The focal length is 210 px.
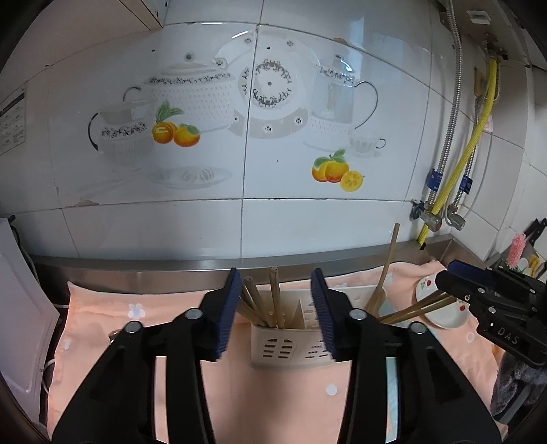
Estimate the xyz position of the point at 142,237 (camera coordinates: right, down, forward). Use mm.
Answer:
(-214, 26, 289)

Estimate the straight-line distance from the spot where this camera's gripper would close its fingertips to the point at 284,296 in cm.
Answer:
15.7

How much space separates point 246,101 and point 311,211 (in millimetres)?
199

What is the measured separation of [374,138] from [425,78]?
188 millimetres

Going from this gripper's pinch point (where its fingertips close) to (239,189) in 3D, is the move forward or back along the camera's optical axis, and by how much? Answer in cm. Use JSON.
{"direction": "forward", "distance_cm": 16.3}

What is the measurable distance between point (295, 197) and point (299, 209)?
0.02 metres

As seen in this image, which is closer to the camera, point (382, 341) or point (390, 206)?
point (382, 341)

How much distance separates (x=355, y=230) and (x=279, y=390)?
1.055 feet

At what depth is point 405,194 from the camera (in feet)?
1.25

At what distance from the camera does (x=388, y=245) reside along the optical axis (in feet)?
1.42

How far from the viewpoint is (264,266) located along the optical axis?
34.7cm

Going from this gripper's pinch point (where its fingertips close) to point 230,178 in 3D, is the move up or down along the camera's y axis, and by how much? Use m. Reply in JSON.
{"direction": "up", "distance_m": 0.093}

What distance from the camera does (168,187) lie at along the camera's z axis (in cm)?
26.4

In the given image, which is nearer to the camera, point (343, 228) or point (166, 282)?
point (166, 282)

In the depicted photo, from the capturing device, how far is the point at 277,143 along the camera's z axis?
27.2 centimetres

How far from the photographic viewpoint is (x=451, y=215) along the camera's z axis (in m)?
0.40

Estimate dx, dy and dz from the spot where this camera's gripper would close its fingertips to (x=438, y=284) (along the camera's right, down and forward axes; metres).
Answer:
(0.145, 0.022, 0.008)

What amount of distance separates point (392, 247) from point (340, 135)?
7.09 inches

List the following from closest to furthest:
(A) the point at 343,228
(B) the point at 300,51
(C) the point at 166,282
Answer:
(B) the point at 300,51
(C) the point at 166,282
(A) the point at 343,228

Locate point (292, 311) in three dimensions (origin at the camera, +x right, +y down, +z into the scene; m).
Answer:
(0.024, 0.129, 0.278)

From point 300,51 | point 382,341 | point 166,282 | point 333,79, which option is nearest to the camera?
point 382,341

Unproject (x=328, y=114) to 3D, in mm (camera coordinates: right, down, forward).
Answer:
(75, -151, 265)

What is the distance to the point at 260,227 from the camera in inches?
13.21

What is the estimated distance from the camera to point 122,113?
193 millimetres

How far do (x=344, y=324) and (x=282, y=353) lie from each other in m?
0.22

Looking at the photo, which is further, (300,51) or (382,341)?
(300,51)

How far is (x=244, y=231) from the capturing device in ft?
1.09
